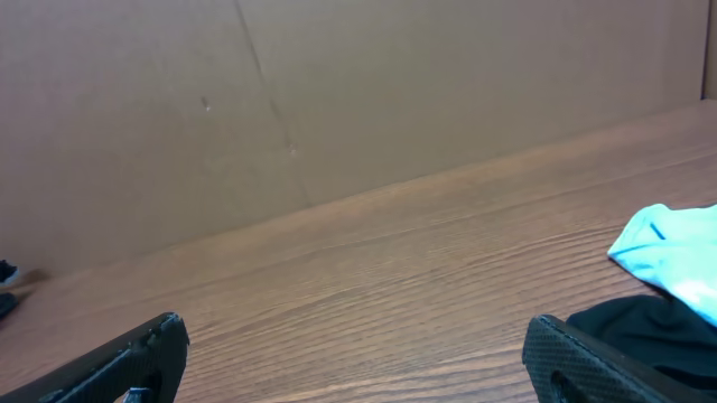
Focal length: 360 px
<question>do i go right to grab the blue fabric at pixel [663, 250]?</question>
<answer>yes</answer>
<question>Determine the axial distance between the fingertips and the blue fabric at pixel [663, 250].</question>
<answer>20cm</answer>
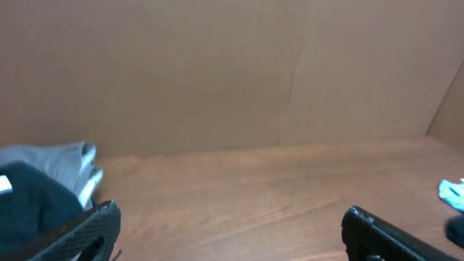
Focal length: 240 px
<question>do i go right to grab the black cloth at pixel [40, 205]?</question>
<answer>no</answer>
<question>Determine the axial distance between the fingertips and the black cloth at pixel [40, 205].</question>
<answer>21cm</answer>
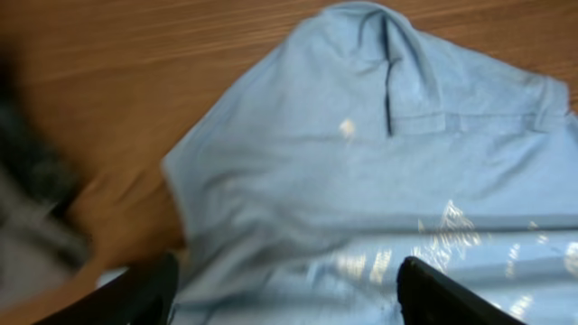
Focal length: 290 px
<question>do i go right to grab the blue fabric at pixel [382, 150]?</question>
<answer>yes</answer>
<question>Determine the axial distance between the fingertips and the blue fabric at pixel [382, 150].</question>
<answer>17cm</answer>
